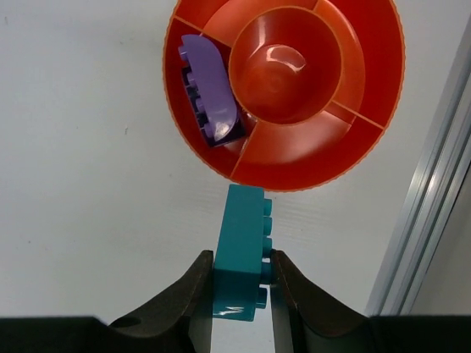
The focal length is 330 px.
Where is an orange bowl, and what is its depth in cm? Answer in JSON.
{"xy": [314, 65], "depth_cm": 24.1}
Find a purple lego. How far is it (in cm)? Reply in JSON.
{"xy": [205, 78], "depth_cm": 19.5}
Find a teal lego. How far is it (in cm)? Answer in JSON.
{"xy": [245, 243], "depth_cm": 14.1}
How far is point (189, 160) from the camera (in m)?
0.311
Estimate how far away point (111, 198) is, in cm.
32.4
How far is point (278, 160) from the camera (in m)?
0.257
